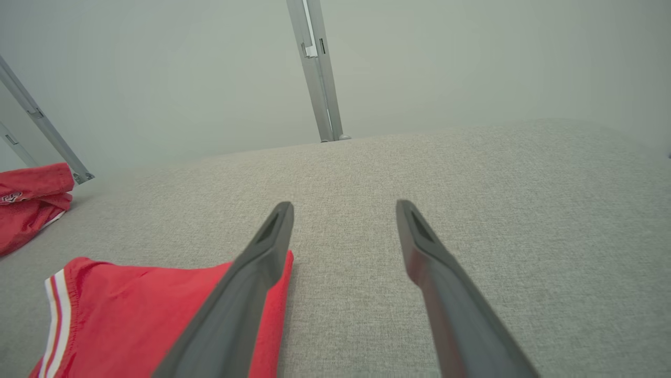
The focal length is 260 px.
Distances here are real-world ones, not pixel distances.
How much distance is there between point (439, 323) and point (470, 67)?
0.70 metres

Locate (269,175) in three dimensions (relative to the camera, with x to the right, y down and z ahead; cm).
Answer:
(-9.4, -1.7, 37.0)

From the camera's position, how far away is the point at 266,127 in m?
0.76

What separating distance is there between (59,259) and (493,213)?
500 mm

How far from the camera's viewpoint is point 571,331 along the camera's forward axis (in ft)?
0.51

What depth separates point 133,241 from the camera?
0.30 meters

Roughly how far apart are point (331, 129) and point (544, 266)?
2.050 ft

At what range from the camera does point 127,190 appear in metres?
0.43

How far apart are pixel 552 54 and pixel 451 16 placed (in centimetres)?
25.2

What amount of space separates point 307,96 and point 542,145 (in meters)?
0.54

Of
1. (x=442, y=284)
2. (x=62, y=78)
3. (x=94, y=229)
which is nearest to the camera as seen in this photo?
(x=442, y=284)

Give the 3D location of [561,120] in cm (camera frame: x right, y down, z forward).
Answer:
(33.6, -9.9, 37.3)

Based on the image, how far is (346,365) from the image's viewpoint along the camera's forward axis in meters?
0.17

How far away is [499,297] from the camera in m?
0.18

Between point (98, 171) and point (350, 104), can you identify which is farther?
point (98, 171)

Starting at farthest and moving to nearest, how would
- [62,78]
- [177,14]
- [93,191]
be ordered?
[62,78] → [177,14] → [93,191]

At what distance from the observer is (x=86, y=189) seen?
0.48 metres

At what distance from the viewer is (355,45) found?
0.62m

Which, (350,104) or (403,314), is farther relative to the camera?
(350,104)

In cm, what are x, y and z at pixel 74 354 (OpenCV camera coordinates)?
(-19.8, 12.7, 18.3)

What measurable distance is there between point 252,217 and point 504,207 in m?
0.26

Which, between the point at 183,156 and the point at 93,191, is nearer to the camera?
the point at 93,191

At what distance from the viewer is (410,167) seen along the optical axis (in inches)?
12.66
